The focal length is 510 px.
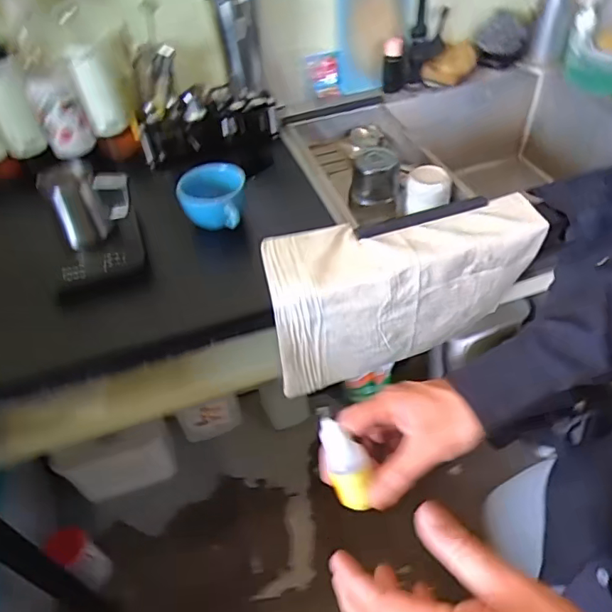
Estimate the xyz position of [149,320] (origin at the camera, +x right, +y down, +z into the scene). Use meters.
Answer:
(-0.223, 0.020, 0.723)

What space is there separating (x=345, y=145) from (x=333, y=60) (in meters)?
0.187

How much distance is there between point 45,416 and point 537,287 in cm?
85.3

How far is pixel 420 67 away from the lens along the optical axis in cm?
100.4

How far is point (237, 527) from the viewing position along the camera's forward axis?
137.0 cm

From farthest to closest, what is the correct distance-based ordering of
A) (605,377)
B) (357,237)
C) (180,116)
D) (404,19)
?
(404,19)
(180,116)
(357,237)
(605,377)

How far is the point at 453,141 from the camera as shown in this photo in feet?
3.665

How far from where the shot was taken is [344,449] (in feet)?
1.265

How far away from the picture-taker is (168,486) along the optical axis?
142.0cm

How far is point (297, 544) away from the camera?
133.3 cm

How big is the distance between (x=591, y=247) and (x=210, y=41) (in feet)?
2.291

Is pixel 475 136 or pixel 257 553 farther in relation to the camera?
pixel 257 553

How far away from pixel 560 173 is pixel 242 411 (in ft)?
3.525

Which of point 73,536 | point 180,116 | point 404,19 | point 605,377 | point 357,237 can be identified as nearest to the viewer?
point 605,377

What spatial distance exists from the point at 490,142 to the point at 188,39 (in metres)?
0.704

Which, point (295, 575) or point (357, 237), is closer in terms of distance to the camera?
point (357, 237)

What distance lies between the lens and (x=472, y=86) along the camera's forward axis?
1047mm

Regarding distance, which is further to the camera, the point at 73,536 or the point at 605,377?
the point at 73,536

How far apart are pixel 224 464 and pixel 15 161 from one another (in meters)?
0.984

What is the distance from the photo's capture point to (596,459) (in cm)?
50.9

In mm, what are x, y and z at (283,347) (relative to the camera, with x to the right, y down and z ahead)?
(-30, 56, 688)

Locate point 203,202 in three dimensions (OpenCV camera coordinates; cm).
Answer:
(-14.2, -14.4, 69.8)

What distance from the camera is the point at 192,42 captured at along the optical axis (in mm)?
833
